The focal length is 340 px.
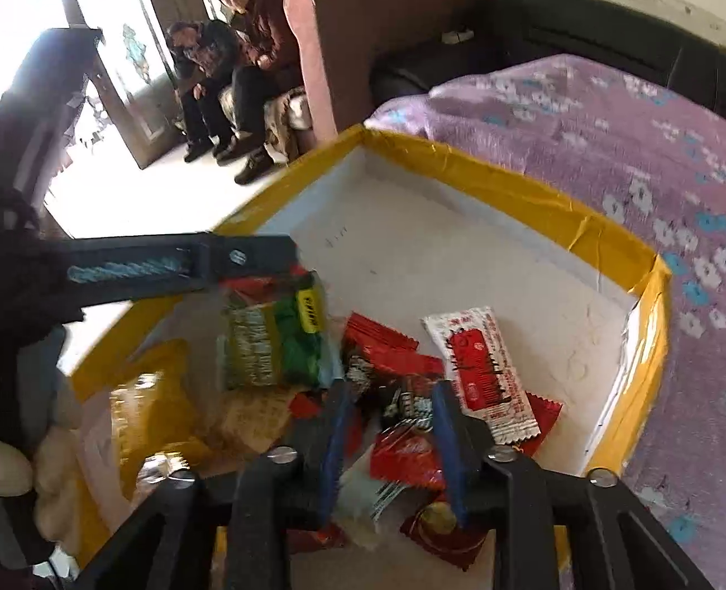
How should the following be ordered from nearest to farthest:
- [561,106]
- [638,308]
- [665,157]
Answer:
[638,308]
[665,157]
[561,106]

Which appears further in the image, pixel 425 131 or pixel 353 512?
pixel 425 131

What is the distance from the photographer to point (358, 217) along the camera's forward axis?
22.5cm

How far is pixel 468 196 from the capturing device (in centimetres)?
20.3

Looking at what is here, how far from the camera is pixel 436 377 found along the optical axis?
14.3 cm

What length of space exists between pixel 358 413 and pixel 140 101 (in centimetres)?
302.2

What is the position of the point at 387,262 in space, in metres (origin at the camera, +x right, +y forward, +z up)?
(0.014, 0.200, 0.019)

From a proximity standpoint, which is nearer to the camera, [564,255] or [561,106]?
[564,255]

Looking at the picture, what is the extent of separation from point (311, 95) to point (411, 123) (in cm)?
114.5

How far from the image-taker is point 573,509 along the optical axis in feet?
0.179

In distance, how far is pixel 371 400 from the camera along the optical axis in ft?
0.475

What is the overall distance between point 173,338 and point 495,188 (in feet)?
0.700

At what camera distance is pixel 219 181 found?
1798mm

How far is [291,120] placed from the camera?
138.8cm

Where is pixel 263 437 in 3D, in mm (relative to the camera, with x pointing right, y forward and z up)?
(-47, 145, -65)

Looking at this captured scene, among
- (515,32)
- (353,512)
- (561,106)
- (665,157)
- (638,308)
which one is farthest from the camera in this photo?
(515,32)

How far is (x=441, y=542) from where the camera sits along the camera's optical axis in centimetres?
10.9

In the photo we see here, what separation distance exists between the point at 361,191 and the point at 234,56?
2069mm

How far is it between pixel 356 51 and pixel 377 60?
11.0 centimetres

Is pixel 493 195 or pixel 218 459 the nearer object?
pixel 218 459

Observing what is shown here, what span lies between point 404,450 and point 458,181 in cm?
16.1

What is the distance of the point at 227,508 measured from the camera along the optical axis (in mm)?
66

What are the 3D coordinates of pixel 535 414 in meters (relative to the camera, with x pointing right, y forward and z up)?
(0.075, 0.132, -0.053)
